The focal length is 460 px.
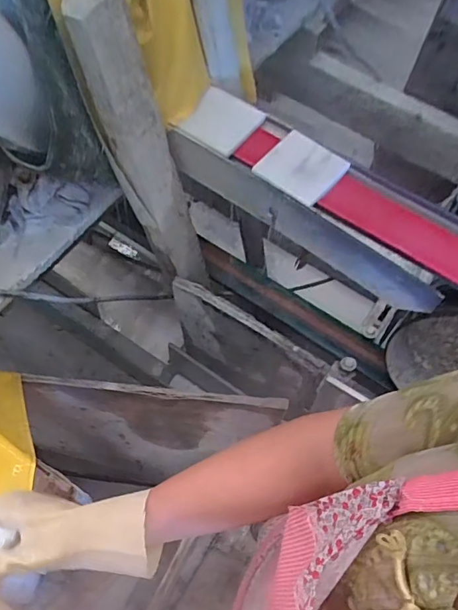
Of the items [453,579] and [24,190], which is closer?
[453,579]

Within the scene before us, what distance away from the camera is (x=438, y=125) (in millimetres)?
1367

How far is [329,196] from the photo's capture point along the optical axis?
29.91 inches

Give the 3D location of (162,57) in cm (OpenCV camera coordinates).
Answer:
(-9.8, -30.1, 75.9)

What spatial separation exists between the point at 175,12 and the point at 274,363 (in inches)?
19.90

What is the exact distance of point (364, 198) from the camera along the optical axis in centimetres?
76.3

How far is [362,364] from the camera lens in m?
0.923

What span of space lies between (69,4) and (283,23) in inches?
24.13

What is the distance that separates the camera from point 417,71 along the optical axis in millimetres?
1507

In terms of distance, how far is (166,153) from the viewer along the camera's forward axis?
760 mm

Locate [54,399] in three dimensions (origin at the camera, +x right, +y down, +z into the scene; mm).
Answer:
(-295, 168, 745)

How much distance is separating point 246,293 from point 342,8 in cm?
138.0

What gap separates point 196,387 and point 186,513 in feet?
2.873

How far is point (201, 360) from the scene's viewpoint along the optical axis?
107.4 cm

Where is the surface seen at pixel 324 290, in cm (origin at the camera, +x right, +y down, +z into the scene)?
(22.4, 0.1, 121.7)

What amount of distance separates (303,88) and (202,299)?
2.797 ft

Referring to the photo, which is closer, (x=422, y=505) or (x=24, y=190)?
(x=422, y=505)

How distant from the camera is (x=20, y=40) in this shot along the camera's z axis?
1.862ft

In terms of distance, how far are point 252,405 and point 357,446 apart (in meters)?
0.413

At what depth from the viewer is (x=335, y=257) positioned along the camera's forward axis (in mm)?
735
